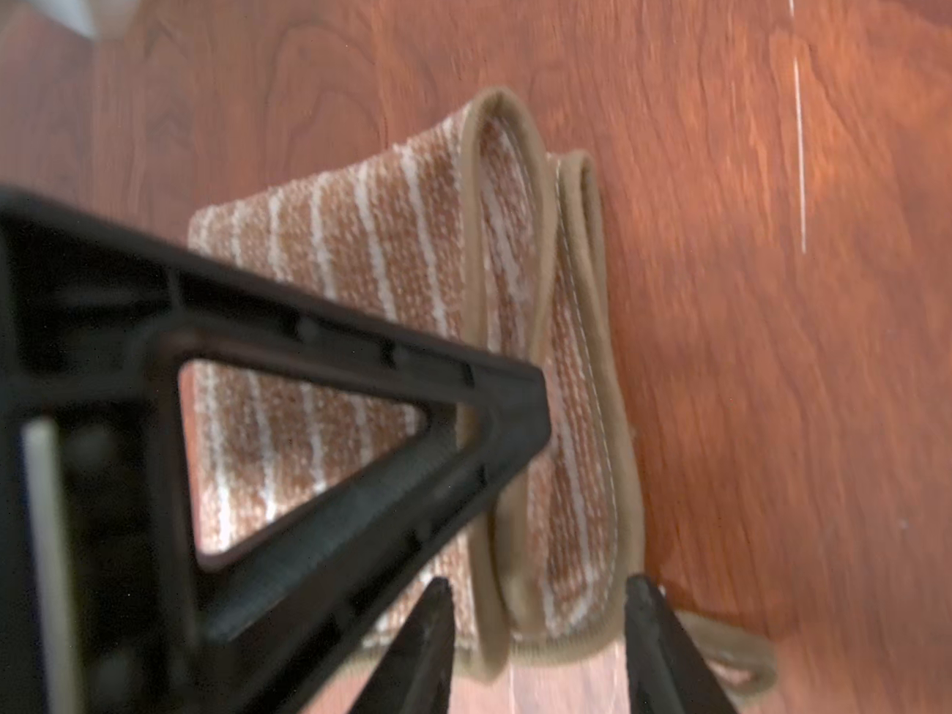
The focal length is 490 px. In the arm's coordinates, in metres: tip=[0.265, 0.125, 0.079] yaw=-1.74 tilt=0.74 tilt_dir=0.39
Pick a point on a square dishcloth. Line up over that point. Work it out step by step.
Square dishcloth: pixel (362, 238)
Where the gripper would land: (640, 535)
Offset right in the image ≈ -0.078 m
Offset up in the image ≈ 0.085 m
Image right, in the arm's axes = (cos(yaw), sin(yaw)) = (cos(-1.74), sin(-1.74)) = (-0.168, -0.986)
Image up, in the arm's axes = (-sin(yaw), cos(yaw)) = (0.986, -0.168)
Move = offset right × image right + offset up × image up = -0.078 × (-0.168, -0.986) + 0.085 × (0.986, -0.168) = (0.097, 0.063) m
Goal = tip + move = (0.265, 0.125) + (0.097, 0.063) = (0.362, 0.188) m
Length of the move = √(0.097² + 0.063²) = 0.116 m
Lined up before moving (within 0.02 m)? 0.116 ≥ 0.02, so no
